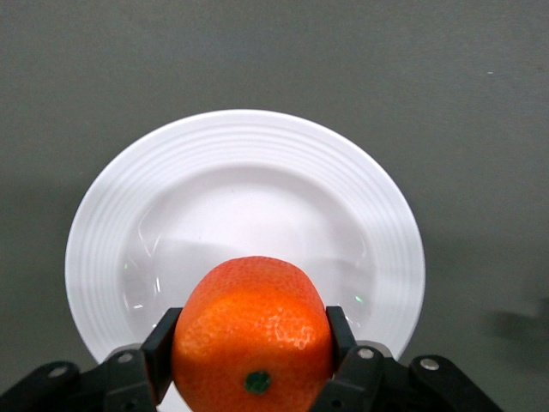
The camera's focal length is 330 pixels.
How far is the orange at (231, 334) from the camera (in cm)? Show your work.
Real size ≈ 6.0 cm
Edges: (174, 334), (330, 334)
Apparent size = 330 - 174 = 156 px
Distance from the camera = focal length × real size / apparent size = 330 × 6.0 / 156 = 12.7 cm
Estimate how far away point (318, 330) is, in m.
0.13
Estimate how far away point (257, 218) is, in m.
0.22
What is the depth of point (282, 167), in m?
0.19
